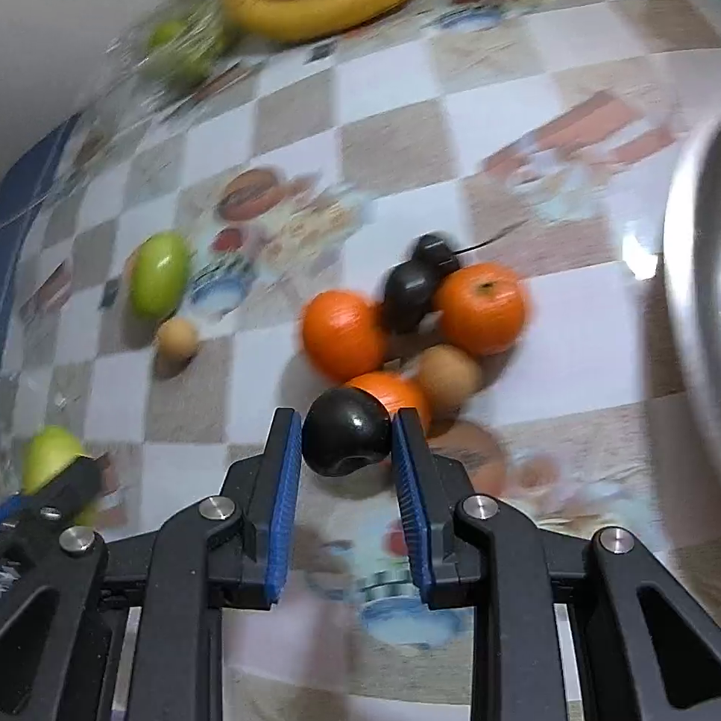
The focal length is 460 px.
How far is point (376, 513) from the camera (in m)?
0.178
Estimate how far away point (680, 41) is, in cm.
18.3
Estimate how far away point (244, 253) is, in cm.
26.5
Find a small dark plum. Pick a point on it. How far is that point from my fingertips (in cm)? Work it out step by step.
Where the fingertips would meet: pixel (344, 430), depth ≈ 12.9 cm
Small dark plum: pixel (344, 429), depth ≈ 11.8 cm
Forward = object depth − fingertip depth = 11.8 − 12.9 = -1.1 cm
Right of the fingertips ≈ 0.0 cm
Down from the fingertips ≈ -0.3 cm
Distance = √(forward² + right² + down²) = √((-1.1)² + 0.0² + (-0.3)²) = 1.1 cm
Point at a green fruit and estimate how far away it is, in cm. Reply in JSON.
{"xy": [162, 258], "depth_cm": 25.4}
